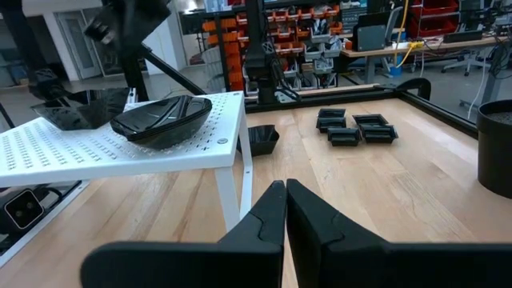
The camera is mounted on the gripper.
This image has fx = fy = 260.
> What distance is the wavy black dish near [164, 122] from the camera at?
Roughly 21.2 cm.
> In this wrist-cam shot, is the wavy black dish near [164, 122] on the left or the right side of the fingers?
Left.
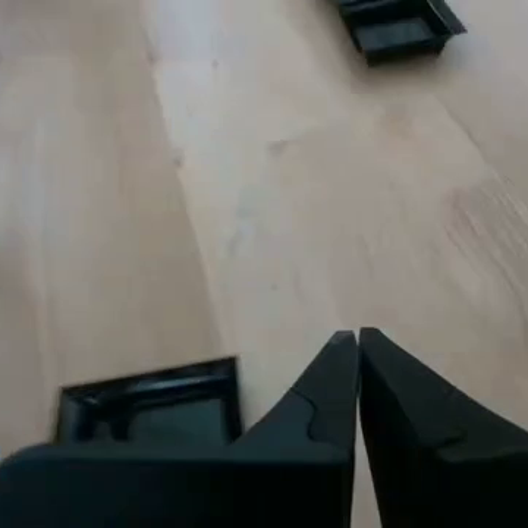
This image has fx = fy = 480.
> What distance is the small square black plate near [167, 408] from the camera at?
Roughly 16.7 cm.
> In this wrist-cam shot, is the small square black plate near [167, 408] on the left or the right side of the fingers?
Left.
